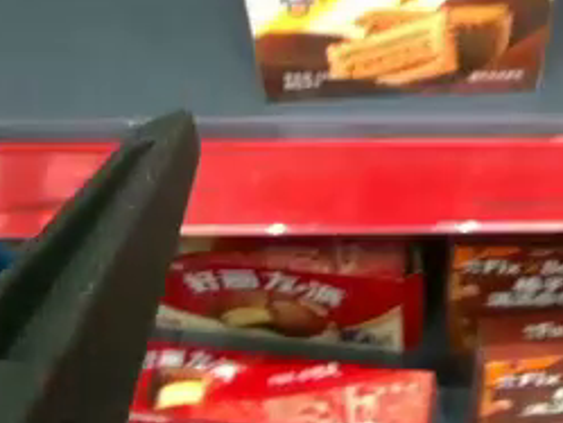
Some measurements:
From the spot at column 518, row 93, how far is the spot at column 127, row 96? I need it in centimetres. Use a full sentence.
The vector from the spot at column 518, row 93 to the spot at column 127, row 96 has a length of 17 cm.
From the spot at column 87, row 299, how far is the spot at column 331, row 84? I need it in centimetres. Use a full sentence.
The vector from the spot at column 87, row 299 to the spot at column 331, row 84 has a length of 23 cm.
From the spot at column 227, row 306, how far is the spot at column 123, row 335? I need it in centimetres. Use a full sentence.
The vector from the spot at column 227, row 306 to the spot at column 123, row 335 has a length of 60 cm.
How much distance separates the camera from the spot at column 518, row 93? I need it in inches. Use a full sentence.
Along the camera's viewing axis, the spot at column 518, row 93 is 12 in out.
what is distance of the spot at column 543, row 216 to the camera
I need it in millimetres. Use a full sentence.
Measured from the camera, the spot at column 543, row 216 is 304 mm away.
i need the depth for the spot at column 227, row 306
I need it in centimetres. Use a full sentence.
The range from the camera to the spot at column 227, row 306 is 69 cm.
